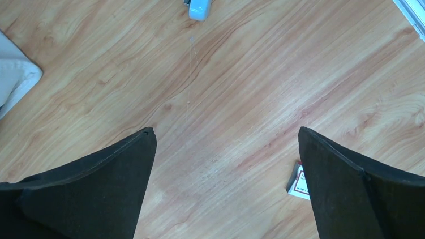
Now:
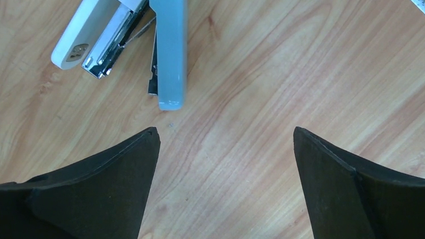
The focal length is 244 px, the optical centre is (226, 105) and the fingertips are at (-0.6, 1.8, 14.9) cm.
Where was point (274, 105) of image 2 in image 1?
[269, 38]
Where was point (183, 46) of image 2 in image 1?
out of view
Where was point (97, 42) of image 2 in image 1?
out of view
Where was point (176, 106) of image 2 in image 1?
[202, 16]
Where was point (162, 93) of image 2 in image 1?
[194, 1]
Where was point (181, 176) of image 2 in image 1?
[188, 83]
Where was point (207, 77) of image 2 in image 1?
[225, 7]
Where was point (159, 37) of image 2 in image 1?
out of view
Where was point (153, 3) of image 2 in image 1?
out of view
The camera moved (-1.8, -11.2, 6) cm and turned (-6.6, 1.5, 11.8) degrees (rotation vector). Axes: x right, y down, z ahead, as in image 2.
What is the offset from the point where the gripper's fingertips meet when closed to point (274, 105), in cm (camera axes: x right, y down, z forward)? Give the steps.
Same point in image 1: (269, 38)
Lens distortion: small
Without the rotation = (269, 38) rotated by (6.6, -1.5, -11.8) degrees = (246, 0)
Shift in y = 0 - 105 = -105 px
Pixels from centre = 0 - 105 = -105 px
Depth = (focal length * move down - pixels from centre * move ahead) / shift = (244 * (-11.2) - (-105) * 6) / (-105) = (-2732.8 - (-630)) / (-105) = -2102.8 / (-105) = 20.0 cm
Right of the camera = (x - centre x) * depth / focal length = (274 - 226) * 20.0 / 244 = 3.9 cm
Down from the camera = (y - centre y) * depth / focal length = (105 - 105) * 20.0 / 244 = 0.0 cm
Offset = (right, down, depth) - fingertips = (3.9, 0.0, 20.0) - (-0.6, 1.8, 14.9) = (4.5, -1.8, 5.1) cm
Is that point where the fingertips would close? no
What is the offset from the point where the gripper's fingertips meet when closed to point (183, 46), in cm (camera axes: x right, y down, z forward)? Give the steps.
Same point in image 1: out of view, so can't triangulate
Estimated depth: about 15.7 cm
Right of the camera = (x - centre x) * depth / focal length = (183 - 226) * 15.7 / 244 = -2.8 cm
Down from the camera = (y - centre y) * depth / focal length = (46 - 105) * 15.7 / 244 = -3.8 cm
Offset = (right, down, depth) - fingertips = (-2.8, -3.8, 15.7) - (-0.6, 1.8, 14.9) = (-2.2, -5.6, 0.8) cm
Is that point where the fingertips would close? no
